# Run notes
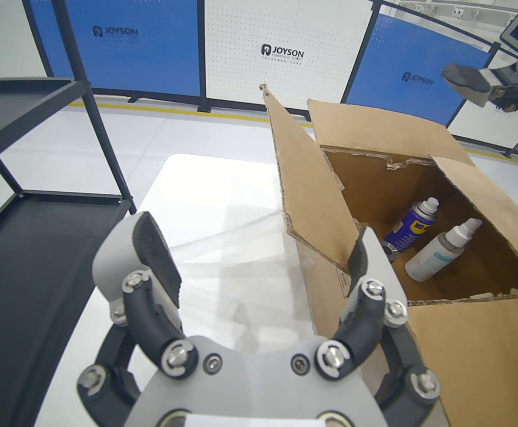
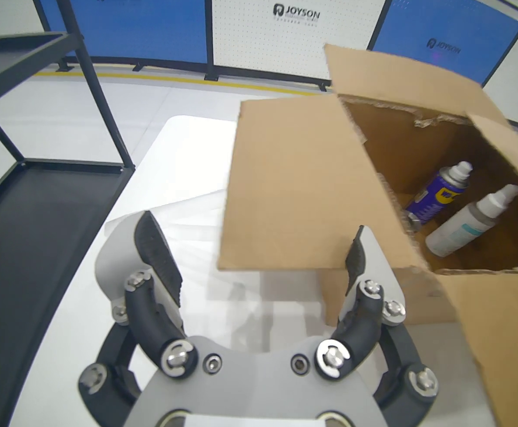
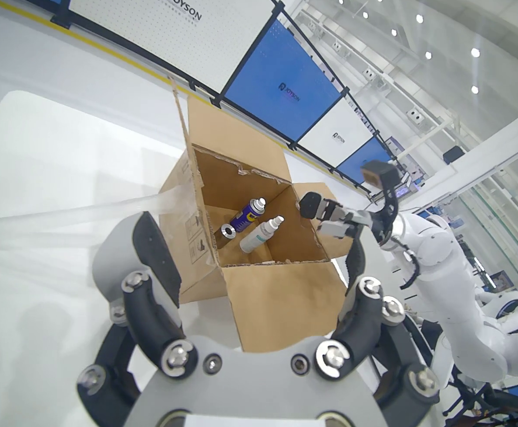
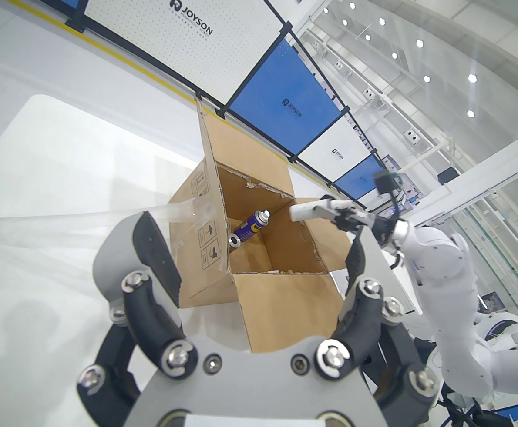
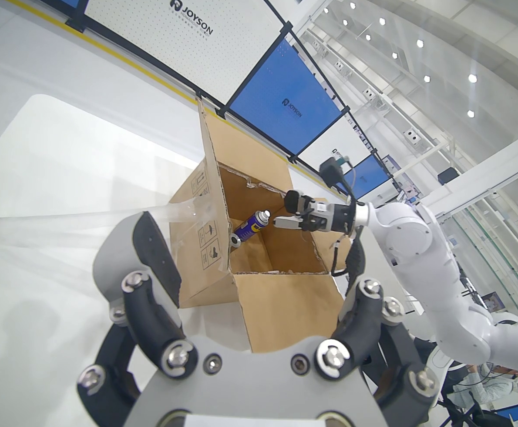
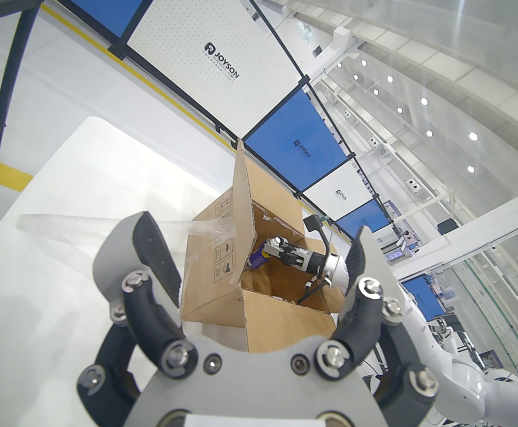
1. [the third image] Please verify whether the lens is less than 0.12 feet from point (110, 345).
No.
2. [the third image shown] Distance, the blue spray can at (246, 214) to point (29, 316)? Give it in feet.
I get 1.3 feet.
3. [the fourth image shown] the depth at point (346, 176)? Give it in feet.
14.1 feet or so.
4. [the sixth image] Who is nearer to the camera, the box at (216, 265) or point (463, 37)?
The closer one is the box at (216, 265).
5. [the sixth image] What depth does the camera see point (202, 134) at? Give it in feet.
About 7.4 feet from the camera.
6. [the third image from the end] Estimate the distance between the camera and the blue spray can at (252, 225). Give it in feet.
I'd estimate 1.7 feet.
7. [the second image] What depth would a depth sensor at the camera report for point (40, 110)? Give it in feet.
4.8 feet, roughly.
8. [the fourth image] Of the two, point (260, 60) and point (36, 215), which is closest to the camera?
That's point (36, 215).
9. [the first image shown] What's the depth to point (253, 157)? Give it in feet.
Maybe 5.8 feet.
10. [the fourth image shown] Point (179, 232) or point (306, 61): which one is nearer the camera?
Point (179, 232) is closer.
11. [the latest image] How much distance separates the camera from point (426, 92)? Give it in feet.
Somewhere near 15.8 feet.
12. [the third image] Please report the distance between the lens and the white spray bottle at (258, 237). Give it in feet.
It's roughly 1.6 feet from the lens.
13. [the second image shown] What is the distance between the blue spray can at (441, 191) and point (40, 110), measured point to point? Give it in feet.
Best guess: 7.9 feet.
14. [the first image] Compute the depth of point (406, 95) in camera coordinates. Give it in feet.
That's 7.5 feet.
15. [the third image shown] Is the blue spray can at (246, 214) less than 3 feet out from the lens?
Yes.
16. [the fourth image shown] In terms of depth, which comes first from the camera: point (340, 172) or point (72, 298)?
That's point (72, 298).
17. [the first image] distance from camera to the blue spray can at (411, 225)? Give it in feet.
Close to 1.1 feet.
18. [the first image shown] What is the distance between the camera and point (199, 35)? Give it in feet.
Around 6.1 feet.
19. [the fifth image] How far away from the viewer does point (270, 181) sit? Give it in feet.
The depth is 1.8 feet.
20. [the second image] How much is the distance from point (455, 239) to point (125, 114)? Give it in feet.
It's about 6.9 feet.
